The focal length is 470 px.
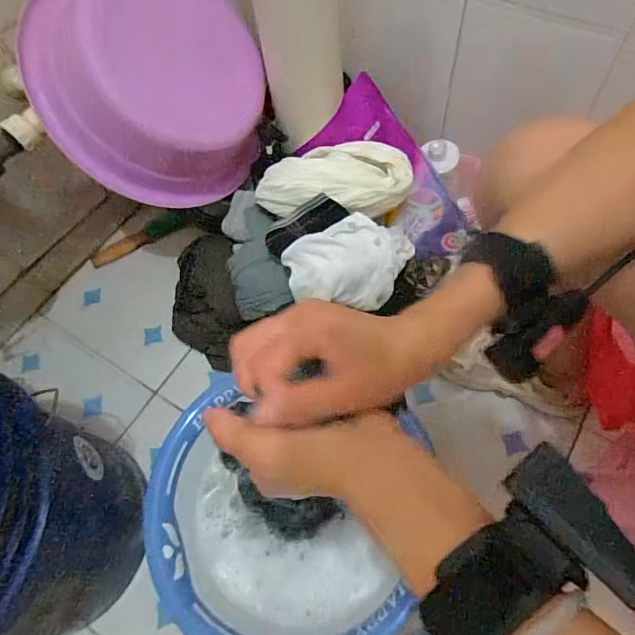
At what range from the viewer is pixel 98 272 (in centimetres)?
88.3

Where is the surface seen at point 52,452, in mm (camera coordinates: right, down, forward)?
(-305, 156, 551)

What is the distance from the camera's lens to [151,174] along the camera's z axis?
68.3cm

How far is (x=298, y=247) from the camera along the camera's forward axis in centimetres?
62.6

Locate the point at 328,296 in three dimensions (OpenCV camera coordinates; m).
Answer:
(0.016, -0.028, 0.638)

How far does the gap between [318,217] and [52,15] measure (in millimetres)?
389

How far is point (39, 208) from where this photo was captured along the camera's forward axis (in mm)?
784

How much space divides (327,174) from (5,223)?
0.52 metres

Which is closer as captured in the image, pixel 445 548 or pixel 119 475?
pixel 445 548

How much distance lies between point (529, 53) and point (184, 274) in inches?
24.25

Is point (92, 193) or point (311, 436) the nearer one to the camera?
point (311, 436)

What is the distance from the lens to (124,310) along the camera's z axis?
0.85 metres

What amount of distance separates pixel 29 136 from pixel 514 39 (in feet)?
2.12

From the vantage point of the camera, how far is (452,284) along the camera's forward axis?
281mm

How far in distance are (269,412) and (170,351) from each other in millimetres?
611

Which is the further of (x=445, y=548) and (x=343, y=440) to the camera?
(x=343, y=440)

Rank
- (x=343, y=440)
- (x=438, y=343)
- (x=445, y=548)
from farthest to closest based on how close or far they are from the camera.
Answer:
(x=438, y=343), (x=343, y=440), (x=445, y=548)

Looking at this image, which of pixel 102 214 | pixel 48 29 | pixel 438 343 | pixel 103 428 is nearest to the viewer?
pixel 438 343

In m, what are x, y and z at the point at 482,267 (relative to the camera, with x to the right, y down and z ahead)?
(0.096, -0.029, 0.270)

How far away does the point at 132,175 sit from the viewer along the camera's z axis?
675 mm

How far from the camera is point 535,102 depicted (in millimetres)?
671

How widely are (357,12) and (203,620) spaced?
836 millimetres

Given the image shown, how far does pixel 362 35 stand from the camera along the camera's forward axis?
74.3 cm
